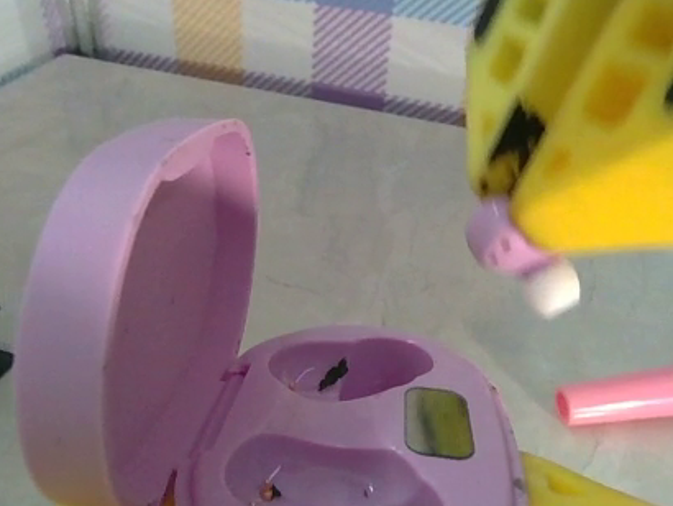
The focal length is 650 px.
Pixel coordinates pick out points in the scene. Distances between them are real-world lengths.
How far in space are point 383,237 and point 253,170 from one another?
0.396 m

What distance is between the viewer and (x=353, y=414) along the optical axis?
0.081 meters

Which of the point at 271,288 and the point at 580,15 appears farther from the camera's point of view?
the point at 271,288

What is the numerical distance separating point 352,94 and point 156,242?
699mm

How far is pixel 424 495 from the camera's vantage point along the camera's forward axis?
6.9 centimetres

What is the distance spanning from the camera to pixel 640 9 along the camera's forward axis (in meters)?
0.105

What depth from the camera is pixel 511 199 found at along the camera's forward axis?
0.125 m

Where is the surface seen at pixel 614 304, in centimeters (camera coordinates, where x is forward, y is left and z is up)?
(43.7, -19.1, -3.5)

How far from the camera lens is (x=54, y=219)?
2.10 inches

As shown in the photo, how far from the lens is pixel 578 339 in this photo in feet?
1.338

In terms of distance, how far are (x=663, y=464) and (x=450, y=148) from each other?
0.353 meters

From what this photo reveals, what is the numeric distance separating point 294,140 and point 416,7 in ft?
0.683

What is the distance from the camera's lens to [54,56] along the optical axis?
30.65 inches

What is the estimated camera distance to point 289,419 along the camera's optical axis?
0.080 metres

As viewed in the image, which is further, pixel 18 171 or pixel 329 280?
pixel 18 171

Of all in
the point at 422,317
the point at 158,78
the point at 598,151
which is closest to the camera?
the point at 598,151

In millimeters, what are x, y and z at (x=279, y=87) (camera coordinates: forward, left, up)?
(776, 68, 198)
